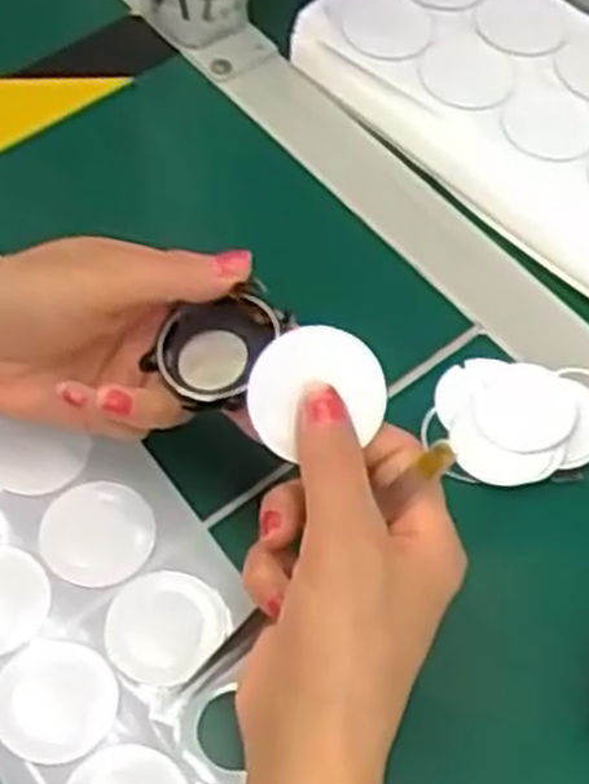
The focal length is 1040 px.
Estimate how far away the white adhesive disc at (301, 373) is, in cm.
32.7
